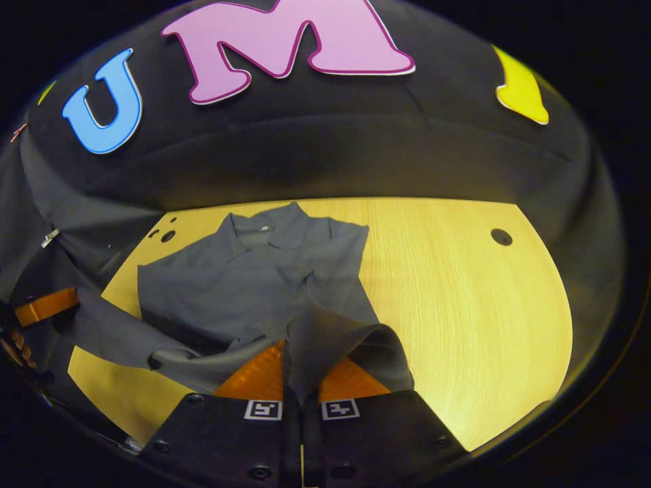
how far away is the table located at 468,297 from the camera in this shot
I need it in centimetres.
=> 27.6
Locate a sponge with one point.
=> Can't see any sponge
